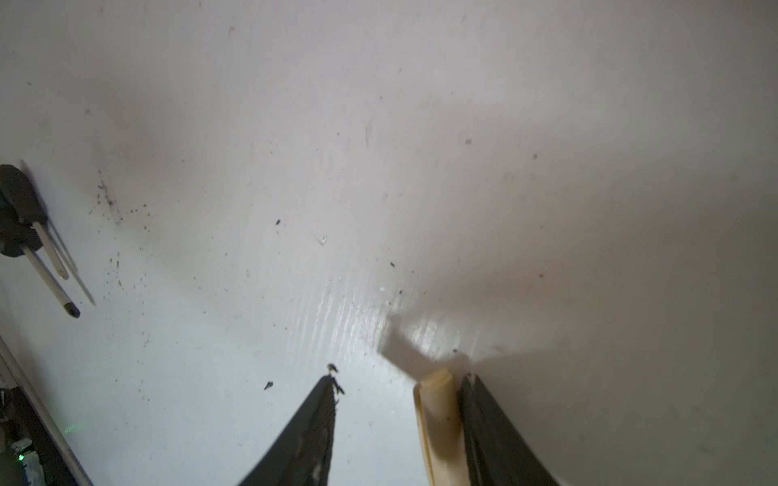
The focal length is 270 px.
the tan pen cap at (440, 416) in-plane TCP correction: right: 1.6 centimeters / down: 0.8 centimeters
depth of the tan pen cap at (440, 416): 9.5 centimeters
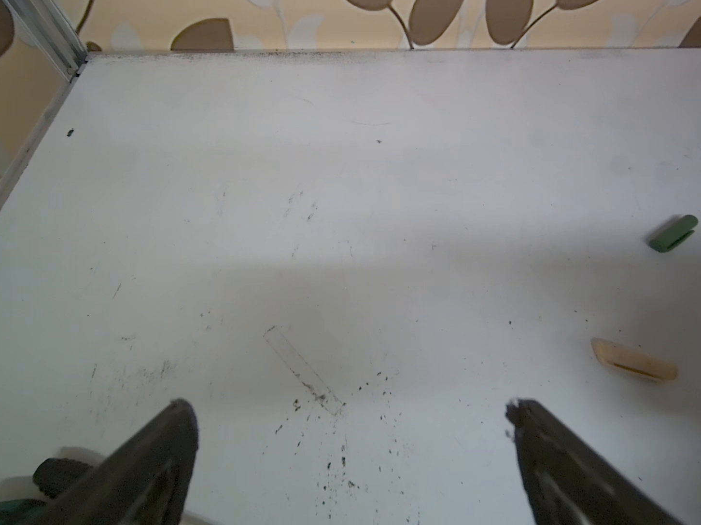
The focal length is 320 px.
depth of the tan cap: 26.0 centimeters
